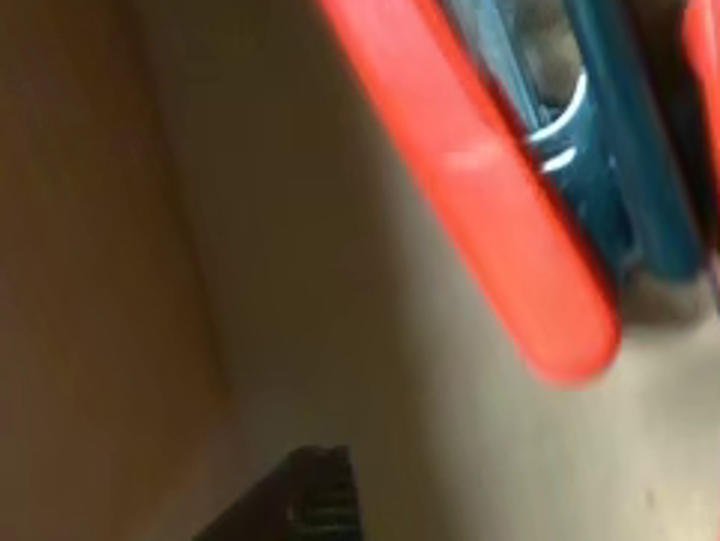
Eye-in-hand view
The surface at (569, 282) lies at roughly 0.126 m from the camera.
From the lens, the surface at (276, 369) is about 0.172 m away.
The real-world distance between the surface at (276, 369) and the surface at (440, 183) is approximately 0.058 m.
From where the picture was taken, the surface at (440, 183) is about 0.127 m away.
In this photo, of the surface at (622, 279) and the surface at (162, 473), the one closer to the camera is the surface at (622, 279).
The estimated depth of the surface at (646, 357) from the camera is 0.146 m.
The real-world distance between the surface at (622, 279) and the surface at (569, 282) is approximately 0.010 m.
